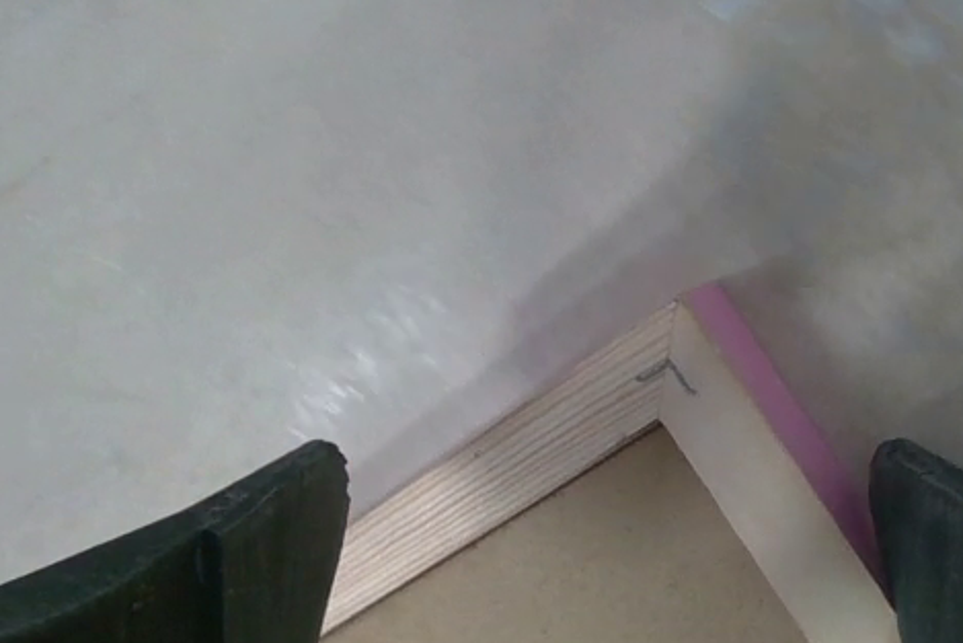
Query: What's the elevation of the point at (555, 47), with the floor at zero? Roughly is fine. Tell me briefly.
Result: Its height is 0 cm.
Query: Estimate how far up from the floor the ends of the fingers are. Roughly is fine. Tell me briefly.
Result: The tips are 2 cm up.
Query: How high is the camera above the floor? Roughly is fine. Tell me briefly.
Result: The camera is at 15 cm.
